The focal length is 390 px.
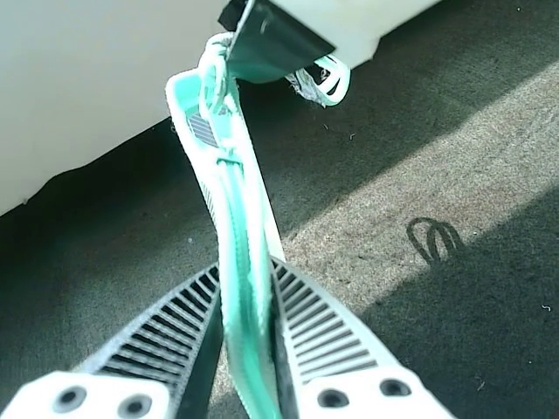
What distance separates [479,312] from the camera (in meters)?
0.274

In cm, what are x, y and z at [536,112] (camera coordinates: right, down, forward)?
(22.4, -8.5, 34.6)

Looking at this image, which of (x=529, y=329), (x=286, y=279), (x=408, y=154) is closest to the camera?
(x=286, y=279)

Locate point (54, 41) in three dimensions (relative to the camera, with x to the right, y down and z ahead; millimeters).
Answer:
(-234, -174, 411)

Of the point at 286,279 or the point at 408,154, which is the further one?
the point at 408,154

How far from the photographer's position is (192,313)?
0.351 ft

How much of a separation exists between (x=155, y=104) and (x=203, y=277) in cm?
43.8

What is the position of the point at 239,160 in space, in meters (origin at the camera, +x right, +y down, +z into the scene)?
(-0.013, -0.016, 0.132)

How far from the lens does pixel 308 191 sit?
363 mm

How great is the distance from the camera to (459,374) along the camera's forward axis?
0.258m

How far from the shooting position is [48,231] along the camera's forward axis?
0.419 m

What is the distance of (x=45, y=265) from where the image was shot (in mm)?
394

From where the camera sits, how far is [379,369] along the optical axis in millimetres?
81

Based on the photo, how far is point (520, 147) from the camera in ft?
1.093

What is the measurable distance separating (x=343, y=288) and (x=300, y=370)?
228 mm

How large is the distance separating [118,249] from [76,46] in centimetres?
22.5

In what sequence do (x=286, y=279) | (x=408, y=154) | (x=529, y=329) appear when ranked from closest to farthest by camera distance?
(x=286, y=279) < (x=529, y=329) < (x=408, y=154)

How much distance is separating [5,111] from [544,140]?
1.760 ft

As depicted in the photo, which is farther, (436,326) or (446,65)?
(446,65)

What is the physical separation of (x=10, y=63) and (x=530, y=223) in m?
0.504

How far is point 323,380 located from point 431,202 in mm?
279

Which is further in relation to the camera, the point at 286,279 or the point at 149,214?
the point at 149,214

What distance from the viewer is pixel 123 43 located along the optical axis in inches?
17.40
